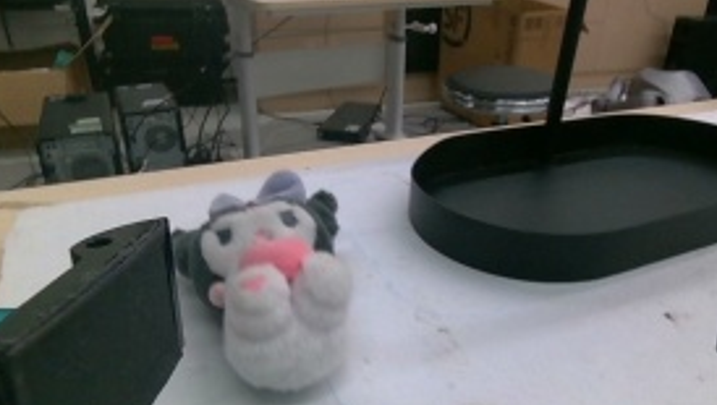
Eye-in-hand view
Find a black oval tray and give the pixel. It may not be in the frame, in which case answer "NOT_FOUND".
(611, 194)

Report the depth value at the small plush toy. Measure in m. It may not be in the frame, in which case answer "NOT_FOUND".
0.20 m

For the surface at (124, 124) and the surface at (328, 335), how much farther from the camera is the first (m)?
1.37 m

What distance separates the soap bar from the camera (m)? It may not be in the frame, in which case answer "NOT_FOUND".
NOT_FOUND

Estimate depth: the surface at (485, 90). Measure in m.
1.37 m

